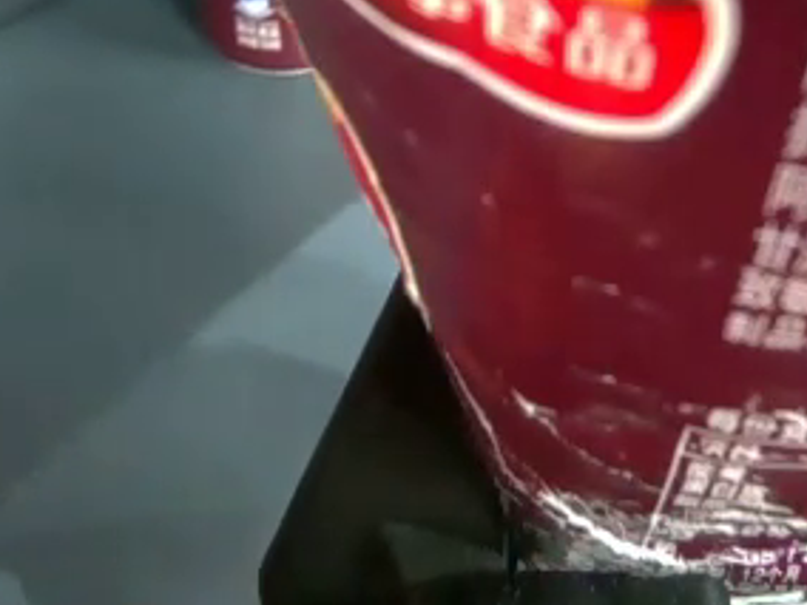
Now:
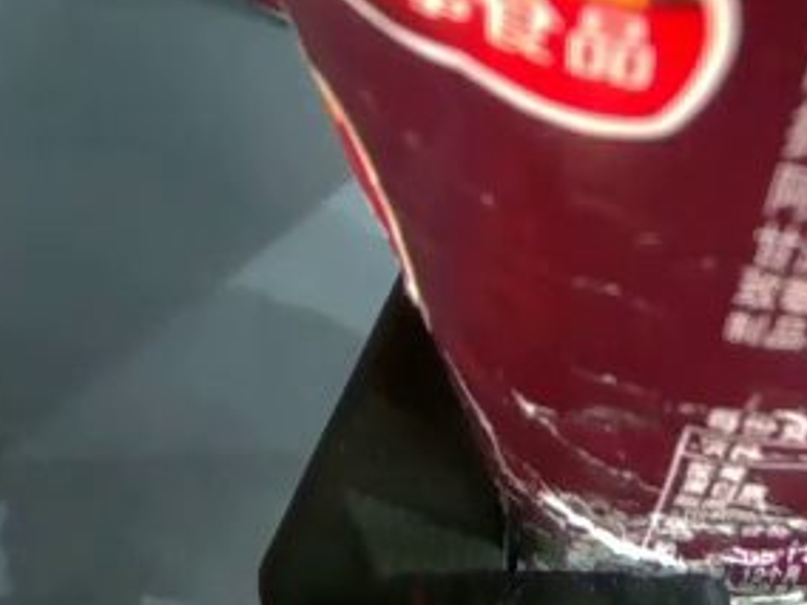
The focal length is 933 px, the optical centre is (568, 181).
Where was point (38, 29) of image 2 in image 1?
[26, 95]
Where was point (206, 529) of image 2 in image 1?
[192, 567]
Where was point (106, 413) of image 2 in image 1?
[94, 458]
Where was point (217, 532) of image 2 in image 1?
[203, 569]
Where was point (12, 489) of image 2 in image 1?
[5, 536]
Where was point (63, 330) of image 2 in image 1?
[53, 381]
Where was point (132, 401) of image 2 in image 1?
[119, 447]
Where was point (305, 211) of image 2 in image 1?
[285, 257]
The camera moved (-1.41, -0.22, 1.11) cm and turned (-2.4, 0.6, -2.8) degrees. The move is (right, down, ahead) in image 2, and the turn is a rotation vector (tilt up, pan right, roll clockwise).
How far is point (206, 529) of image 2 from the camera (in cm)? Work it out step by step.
In image 1: (192, 567)
Lens distortion: small
Corrected for the turn = (192, 567) rotated by (2.4, -0.6, 2.8) degrees = (169, 505)
Disparity in x = 169 - 206 = -37 px
Pixels from centre = 169 - 568 = -399 px
Depth = (focal length * move right - pixels from centre * move ahead) / disparity = (933 * (-1.41) - (-399) * 1.11) / (-37) = (-1315.53 - (-442.89)) / (-37) = -872.64 / (-37) = 23.6 cm
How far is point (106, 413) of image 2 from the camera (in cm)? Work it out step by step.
In image 1: (94, 458)
Lens distortion: small
Corrected for the turn = (94, 458) rotated by (2.4, -0.6, 2.8) degrees = (75, 394)
Disparity in x = 75 - 106 = -31 px
Pixels from centre = 75 - 568 = -493 px
Depth = (focal length * move right - pixels from centre * move ahead) / disparity = (933 * (-1.41) - (-493) * 1.11) / (-31) = (-1315.53 - (-547.23)) / (-31) = -768.3 / (-31) = 24.8 cm
